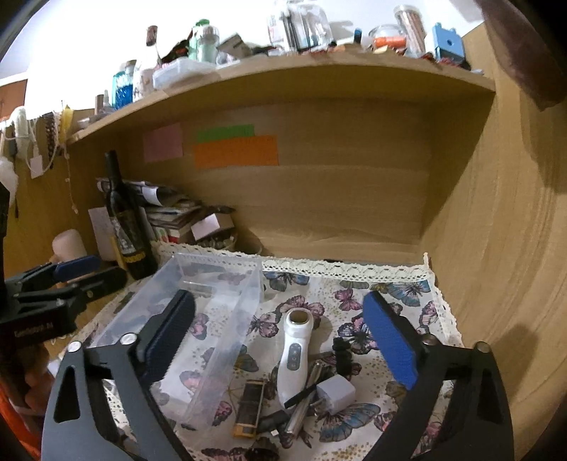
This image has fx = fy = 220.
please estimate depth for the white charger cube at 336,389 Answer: Approximately 17.5 centimetres.
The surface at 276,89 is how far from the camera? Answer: Approximately 25.8 centimetres.
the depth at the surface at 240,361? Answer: Approximately 24.5 centimetres.
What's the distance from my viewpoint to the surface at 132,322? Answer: Approximately 23.4 centimetres.
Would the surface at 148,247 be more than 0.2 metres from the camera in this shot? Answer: Yes.
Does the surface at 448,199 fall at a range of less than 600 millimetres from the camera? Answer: Yes.
